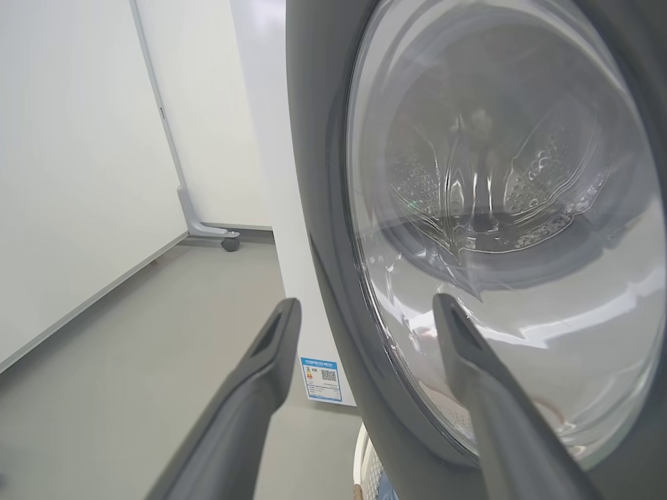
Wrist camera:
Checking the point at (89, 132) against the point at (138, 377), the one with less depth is the point at (138, 377).
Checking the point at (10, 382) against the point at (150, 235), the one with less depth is the point at (10, 382).
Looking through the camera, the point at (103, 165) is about 36.7 inches away.
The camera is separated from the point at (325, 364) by 22.6 inches.
